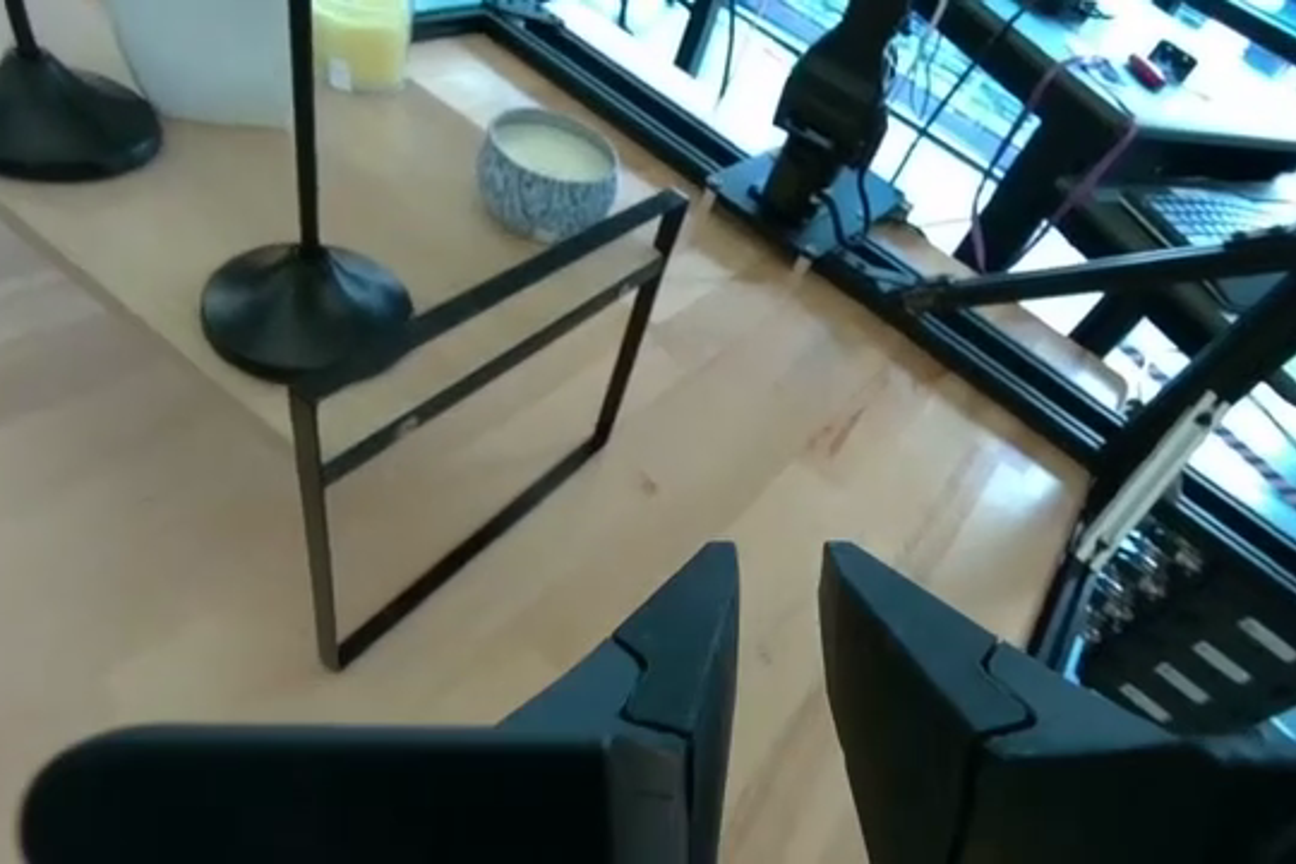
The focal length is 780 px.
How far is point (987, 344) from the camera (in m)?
0.685
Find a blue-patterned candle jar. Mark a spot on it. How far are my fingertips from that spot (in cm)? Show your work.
Where the fingertips would meet: pixel (775, 575), depth ~ 11.0 cm
Blue-patterned candle jar: pixel (548, 166), depth ~ 33.8 cm
Ahead = object depth - fingertip depth = 33.8 - 11.0 = 22.8 cm
Right of the fingertips ~ -7.8 cm
Down from the fingertips ~ -13.8 cm
Total distance = sqrt(ahead**2 + right**2 + down**2) = sqrt(22.8**2 + (-7.8)**2 + (-13.8)**2) = 27.8 cm
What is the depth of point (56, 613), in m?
0.323
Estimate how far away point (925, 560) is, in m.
0.515
